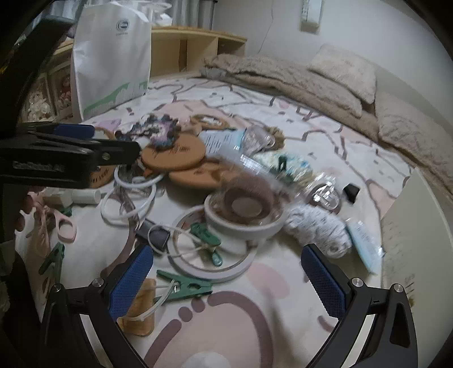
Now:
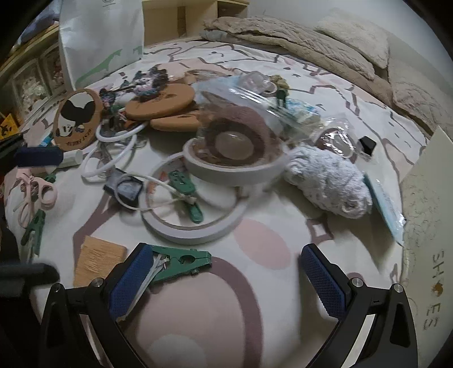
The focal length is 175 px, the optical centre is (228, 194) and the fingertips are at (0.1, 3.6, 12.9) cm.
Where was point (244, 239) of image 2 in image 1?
[254, 277]
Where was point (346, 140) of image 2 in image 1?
[332, 194]
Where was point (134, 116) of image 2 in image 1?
[152, 166]
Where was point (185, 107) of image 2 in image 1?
[198, 162]
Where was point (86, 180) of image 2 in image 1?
[108, 222]
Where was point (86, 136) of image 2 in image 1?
[103, 176]
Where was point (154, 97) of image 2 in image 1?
[169, 148]
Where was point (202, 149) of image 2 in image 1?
[216, 203]
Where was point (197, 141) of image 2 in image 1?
[214, 199]
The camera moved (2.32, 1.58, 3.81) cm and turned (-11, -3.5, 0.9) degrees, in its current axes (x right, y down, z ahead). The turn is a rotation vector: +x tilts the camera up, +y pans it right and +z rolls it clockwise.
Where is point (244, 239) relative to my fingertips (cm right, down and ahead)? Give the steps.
In image 1: (254, 277)
Lens distortion: too large to triangulate
Depth ≈ 12.0 cm
Right of the camera = (x − centre x) × depth ÷ focal length = (244 − 228) × 12.0 ÷ 175 = 1.1 cm
Down from the camera = (y − centre y) × depth ÷ focal length = (239 − 194) × 12.0 ÷ 175 = 3.1 cm
Offset = (right, down, depth) − fingertips = (1.1, 3.1, 12.0) − (0.1, 3.6, 12.9) = (1.0, -0.5, -0.9) cm
Between the fingers? yes
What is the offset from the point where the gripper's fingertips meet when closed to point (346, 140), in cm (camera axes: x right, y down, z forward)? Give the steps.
In image 1: (332, 194)
Lens distortion: too large to triangulate
Depth ≈ 14.4 cm
Right of the camera ≈ 12.1 cm
Down from the camera ≈ -5.6 cm
Offset = (right, down, depth) − fingertips = (12.1, -5.6, 14.4) − (0.1, 3.6, 12.9) = (12.0, -9.2, 1.5) cm
Between the fingers? no
